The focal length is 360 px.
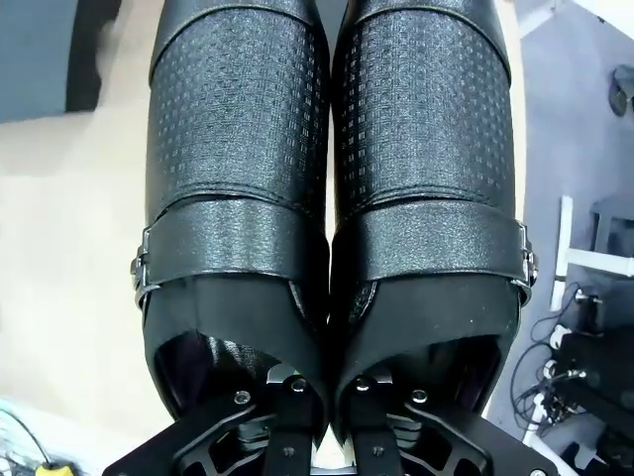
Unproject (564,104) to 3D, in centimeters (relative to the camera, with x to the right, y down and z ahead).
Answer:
(103.7, -59.2, 117.5)

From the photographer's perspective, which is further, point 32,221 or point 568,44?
point 568,44

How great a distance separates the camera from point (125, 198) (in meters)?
0.337

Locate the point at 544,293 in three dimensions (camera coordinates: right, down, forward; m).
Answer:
(0.914, 0.193, 1.239)

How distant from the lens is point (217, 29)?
0.340 feet

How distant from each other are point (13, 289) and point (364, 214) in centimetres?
46.4

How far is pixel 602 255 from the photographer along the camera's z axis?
3.262ft

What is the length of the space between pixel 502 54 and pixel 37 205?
459 millimetres

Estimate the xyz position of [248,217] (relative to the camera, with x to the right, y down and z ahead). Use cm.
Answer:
(-2.0, -0.8, 9.9)

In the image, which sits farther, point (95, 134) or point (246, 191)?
point (95, 134)

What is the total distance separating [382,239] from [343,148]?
38mm

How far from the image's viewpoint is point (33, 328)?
338 millimetres

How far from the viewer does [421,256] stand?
0.095 metres

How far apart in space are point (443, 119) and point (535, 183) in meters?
1.367

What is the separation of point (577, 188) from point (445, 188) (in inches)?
60.57

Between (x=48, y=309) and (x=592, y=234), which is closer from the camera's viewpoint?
(x=48, y=309)

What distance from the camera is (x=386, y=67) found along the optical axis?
107mm

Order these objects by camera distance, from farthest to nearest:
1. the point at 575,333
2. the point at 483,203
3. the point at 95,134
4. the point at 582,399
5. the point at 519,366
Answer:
1. the point at 519,366
2. the point at 575,333
3. the point at 582,399
4. the point at 95,134
5. the point at 483,203

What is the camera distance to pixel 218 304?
3.71 inches

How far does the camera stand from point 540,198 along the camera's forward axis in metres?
1.200

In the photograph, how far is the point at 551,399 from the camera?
1.212m

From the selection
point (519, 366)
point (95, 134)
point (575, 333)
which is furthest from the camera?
point (519, 366)

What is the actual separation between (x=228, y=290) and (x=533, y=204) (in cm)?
140.6
